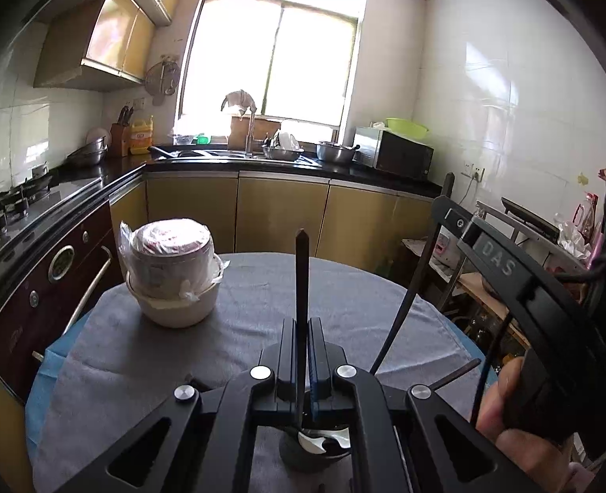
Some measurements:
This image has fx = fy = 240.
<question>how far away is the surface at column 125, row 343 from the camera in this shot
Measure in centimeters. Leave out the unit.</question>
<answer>30.5</answer>
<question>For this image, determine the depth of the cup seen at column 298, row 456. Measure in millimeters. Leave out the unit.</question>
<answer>173</answer>
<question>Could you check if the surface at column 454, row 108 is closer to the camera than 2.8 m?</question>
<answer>yep</answer>
